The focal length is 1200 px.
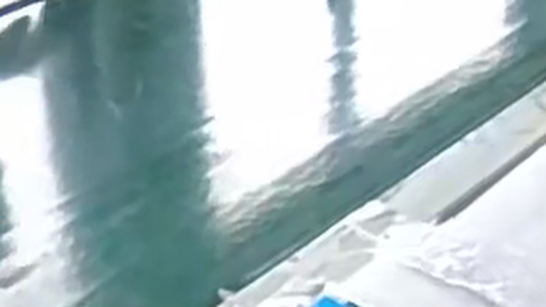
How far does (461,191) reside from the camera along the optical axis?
73.0 cm

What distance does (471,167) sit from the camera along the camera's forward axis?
763 millimetres

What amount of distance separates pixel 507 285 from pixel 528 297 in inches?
0.52

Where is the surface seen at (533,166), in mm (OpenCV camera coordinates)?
(161, 8, 747)

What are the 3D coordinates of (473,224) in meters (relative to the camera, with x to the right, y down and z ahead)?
(0.114, 0.040, 0.687)

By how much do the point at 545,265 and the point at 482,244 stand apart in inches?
1.40

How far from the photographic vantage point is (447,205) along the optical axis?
719mm

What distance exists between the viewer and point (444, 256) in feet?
2.188

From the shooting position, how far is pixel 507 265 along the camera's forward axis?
65.1 cm

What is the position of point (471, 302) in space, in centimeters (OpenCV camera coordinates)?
(10.4, 7.8, 63.5)

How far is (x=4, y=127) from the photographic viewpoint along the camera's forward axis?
81.10 inches

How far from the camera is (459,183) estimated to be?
0.741 metres

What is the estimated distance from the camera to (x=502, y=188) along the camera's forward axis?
722 mm

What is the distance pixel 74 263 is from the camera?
762 mm

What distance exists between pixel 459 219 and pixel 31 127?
4.838 ft

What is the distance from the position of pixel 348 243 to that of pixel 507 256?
96 millimetres
